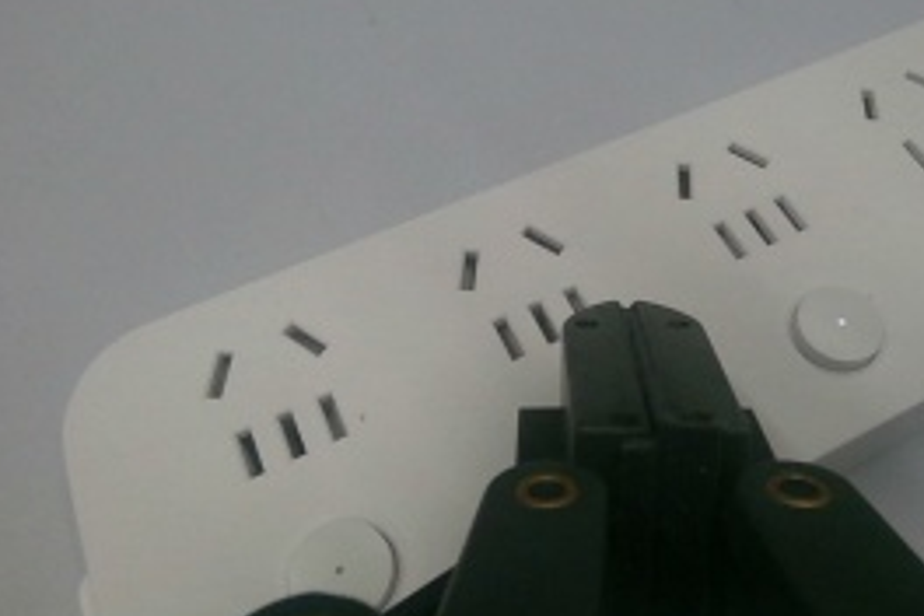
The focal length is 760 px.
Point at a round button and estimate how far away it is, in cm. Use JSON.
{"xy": [838, 316], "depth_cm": 12.4}
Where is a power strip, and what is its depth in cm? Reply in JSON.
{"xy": [897, 215], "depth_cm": 13.5}
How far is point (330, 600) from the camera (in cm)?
6.0
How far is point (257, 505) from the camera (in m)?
0.11
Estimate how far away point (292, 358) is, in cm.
11.9
